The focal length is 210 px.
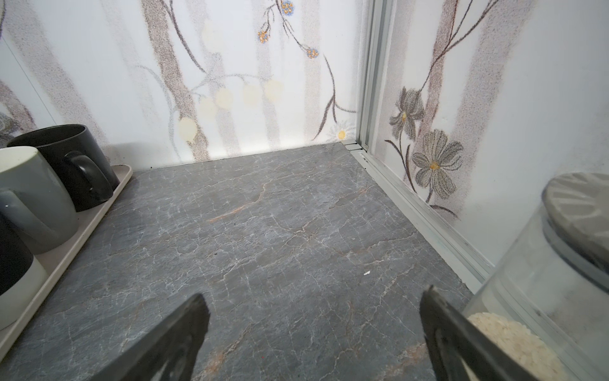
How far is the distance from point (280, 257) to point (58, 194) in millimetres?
271

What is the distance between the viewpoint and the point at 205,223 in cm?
29.8

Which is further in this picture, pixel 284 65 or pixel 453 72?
pixel 284 65

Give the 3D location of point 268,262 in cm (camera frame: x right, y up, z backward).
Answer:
(-5.1, -8.5, -24.7)

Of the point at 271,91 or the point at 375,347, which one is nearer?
the point at 375,347

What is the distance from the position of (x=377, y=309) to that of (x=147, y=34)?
0.509 meters

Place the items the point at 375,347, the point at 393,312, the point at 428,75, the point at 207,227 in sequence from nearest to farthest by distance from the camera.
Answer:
the point at 375,347 → the point at 393,312 → the point at 207,227 → the point at 428,75

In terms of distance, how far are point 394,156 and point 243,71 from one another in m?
0.349

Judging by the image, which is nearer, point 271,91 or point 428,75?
point 428,75

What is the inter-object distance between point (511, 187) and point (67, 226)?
21.32 inches

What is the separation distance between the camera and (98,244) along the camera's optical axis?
0.269 metres

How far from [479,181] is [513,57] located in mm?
139

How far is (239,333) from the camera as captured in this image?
0.624 feet

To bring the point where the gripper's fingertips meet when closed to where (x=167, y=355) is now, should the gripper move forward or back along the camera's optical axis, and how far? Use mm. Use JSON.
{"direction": "back", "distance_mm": 28}

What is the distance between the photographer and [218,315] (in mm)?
203

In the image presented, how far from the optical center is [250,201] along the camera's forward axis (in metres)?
0.332

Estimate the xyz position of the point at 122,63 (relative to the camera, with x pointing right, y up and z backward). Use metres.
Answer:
(-0.328, 0.192, -0.370)

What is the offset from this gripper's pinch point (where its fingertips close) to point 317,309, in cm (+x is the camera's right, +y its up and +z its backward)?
(0.6, -6.3, -11.1)

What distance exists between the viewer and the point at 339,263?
0.807 feet

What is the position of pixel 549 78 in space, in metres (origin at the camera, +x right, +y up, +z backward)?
(0.231, 0.095, -0.208)

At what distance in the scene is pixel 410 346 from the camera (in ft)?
0.595

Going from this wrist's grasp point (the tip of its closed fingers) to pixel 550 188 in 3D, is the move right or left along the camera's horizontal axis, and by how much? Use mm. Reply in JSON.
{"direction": "right", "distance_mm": 109}

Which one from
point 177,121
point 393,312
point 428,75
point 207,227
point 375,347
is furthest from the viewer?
point 177,121

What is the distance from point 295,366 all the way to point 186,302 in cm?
13.4

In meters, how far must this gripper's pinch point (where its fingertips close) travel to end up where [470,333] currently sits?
0.059

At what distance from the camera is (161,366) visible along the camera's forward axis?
6.3 centimetres

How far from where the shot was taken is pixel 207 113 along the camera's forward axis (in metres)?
0.441
